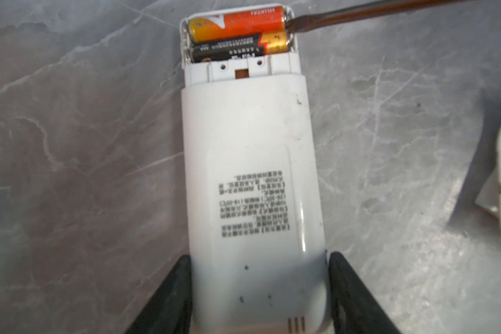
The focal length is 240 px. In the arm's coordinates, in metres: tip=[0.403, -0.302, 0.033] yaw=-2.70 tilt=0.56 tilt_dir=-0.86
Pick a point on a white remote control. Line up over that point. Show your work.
White remote control: pixel (247, 181)
Where the gripper would land: (260, 269)
Error right in the picture ≈ -0.004 m
Error up in the picture ≈ 0.033 m
Picture right, in the arm's axes = (cos(yaw), sin(yaw)) = (cos(-2.70), sin(-2.70)) = (-0.904, -0.427)
Picture up, in the arm's axes = (-sin(yaw), cos(yaw)) = (0.427, -0.904)
Move = error right * picture right + error up * picture up = -0.004 * (-0.904, -0.427) + 0.033 * (0.427, -0.904) = (0.018, -0.028) m
New position = tip + move = (0.403, -0.302) + (0.018, -0.028) = (0.421, -0.330) m
Length of the move = sqrt(0.018^2 + (-0.028)^2) = 0.033 m
Lined up before the move (within 0.02 m)? 0.033 >= 0.02, so no
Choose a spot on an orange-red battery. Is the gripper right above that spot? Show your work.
Orange-red battery: pixel (240, 23)
Where the gripper would land: (260, 269)
Error right in the picture ≈ -0.009 m
Error up in the picture ≈ 0.095 m
Picture right, in the arm's axes = (cos(yaw), sin(yaw)) = (cos(-2.70), sin(-2.70)) = (-0.904, -0.427)
Picture up, in the arm's axes = (-sin(yaw), cos(yaw)) = (0.427, -0.904)
Move = error right * picture right + error up * picture up = -0.009 * (-0.904, -0.427) + 0.095 * (0.427, -0.904) = (0.049, -0.082) m
New position = tip + move = (0.403, -0.302) + (0.049, -0.082) = (0.452, -0.384) m
Length of the move = sqrt(0.049^2 + (-0.082)^2) = 0.096 m
Lined up (within 0.02 m)? 0.096 >= 0.02, so no
